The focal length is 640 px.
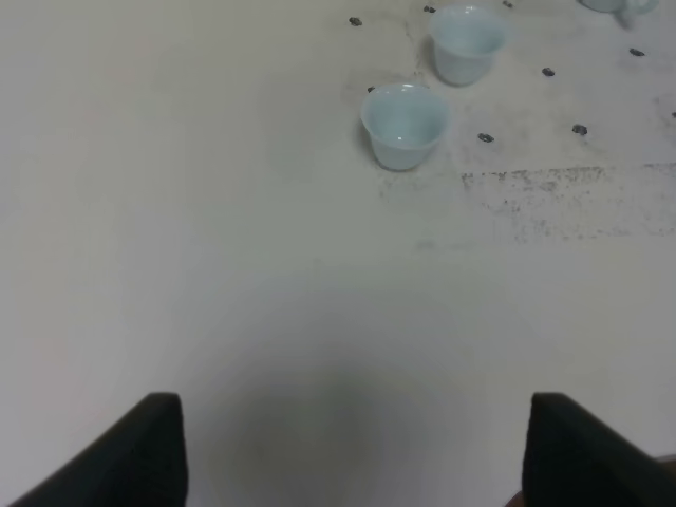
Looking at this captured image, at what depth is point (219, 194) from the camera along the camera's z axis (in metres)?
0.408

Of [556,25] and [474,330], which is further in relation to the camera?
[556,25]

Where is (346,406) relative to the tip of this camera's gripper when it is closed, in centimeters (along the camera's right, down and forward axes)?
(-0.2, 4.8, 21.3)

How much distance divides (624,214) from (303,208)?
8.12 inches

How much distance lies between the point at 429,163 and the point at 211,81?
168 millimetres

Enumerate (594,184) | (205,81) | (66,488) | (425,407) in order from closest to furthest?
(66,488)
(425,407)
(594,184)
(205,81)

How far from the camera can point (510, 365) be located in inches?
13.98

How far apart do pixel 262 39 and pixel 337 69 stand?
0.212 feet

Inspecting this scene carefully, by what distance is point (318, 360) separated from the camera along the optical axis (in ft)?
1.148

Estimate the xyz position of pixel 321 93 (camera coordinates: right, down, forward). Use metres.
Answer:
(-0.016, -0.118, 0.463)

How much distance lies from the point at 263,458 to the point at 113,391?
8.6 cm

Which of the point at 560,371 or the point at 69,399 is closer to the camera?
the point at 69,399

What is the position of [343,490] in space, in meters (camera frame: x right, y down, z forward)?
(0.000, 0.114, 0.315)

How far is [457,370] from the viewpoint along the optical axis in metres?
0.352

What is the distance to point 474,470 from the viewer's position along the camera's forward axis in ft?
1.062

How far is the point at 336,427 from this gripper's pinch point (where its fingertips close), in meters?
0.215

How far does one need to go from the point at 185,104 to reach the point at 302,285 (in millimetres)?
169

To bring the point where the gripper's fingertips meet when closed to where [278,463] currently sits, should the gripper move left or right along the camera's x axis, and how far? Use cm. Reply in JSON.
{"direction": "left", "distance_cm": 3.6}

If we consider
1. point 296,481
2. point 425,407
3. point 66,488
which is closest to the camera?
point 66,488

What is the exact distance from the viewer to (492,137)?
0.447m

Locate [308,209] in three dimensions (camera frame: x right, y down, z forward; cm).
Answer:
(-2.2, -3.0, 40.5)

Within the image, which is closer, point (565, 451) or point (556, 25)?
point (565, 451)

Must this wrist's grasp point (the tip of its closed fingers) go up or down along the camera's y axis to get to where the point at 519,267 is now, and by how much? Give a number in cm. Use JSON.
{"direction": "up", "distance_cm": 2.4}

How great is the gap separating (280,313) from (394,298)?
6.7 centimetres

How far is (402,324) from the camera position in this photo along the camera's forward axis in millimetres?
365

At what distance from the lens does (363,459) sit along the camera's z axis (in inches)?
12.71

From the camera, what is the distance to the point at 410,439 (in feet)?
1.082
